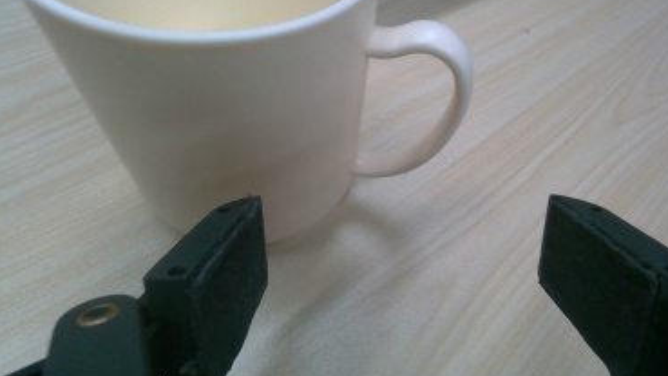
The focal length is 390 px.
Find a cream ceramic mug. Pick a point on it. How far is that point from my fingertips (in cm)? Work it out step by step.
Where the fingertips would meet: at (399, 221), depth ≈ 11.4 cm
Cream ceramic mug: at (214, 64), depth ≈ 7.6 cm
Forward = object depth - fingertip depth = 7.6 - 11.4 = -3.8 cm
Right of the fingertips ≈ -3.9 cm
Down from the fingertips ≈ -3.3 cm
Straight-line distance = √(forward² + right² + down²) = √((-3.8)² + (-3.9)² + (-3.3)²) = 6.4 cm
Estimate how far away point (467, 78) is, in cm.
10.4
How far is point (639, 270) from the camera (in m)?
0.068
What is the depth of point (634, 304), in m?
0.069
